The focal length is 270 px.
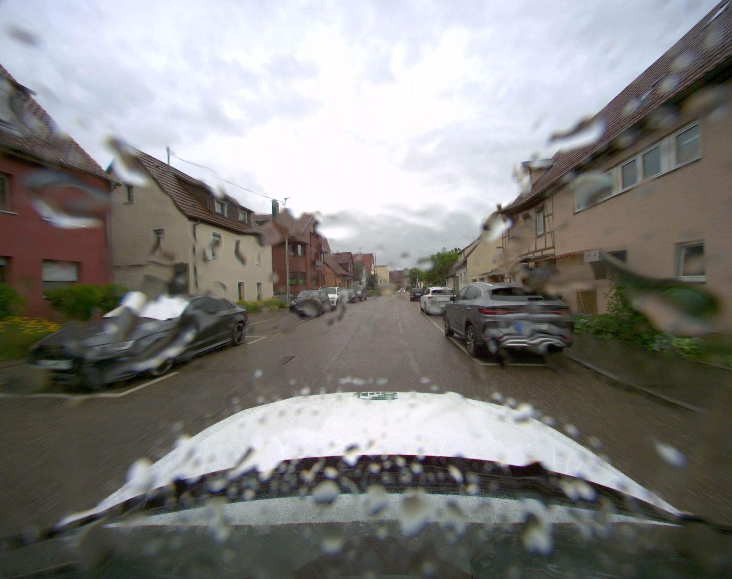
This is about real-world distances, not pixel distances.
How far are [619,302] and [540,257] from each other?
19.3ft

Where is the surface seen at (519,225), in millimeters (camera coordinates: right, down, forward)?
(8824, -3668, 16261)

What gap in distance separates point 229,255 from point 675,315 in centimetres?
2008

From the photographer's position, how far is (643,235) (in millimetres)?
7761

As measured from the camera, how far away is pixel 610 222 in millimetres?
8955

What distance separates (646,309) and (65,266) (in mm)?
17091

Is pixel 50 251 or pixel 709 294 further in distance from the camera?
pixel 50 251

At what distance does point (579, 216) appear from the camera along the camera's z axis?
1054 cm

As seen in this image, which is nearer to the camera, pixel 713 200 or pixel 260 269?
pixel 713 200

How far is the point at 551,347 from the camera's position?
5.22 m

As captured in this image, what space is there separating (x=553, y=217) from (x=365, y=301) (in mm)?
22197

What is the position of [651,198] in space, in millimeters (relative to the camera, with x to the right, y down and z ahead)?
(7617, -2383, 7446)

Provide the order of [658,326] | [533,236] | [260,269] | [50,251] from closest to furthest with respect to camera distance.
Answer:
1. [658,326]
2. [50,251]
3. [533,236]
4. [260,269]

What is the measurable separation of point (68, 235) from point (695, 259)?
18278 millimetres

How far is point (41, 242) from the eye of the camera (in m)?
8.55

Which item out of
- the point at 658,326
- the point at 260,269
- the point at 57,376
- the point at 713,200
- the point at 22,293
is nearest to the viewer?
the point at 57,376

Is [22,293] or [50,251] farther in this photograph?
[50,251]

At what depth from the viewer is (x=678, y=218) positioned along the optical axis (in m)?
6.74

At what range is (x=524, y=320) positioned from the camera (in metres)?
5.27

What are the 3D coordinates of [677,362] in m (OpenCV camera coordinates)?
(6.01, 1.44, 5.37)

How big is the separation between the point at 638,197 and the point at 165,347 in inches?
485

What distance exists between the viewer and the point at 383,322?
1264 centimetres

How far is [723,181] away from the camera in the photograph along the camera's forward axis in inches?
226
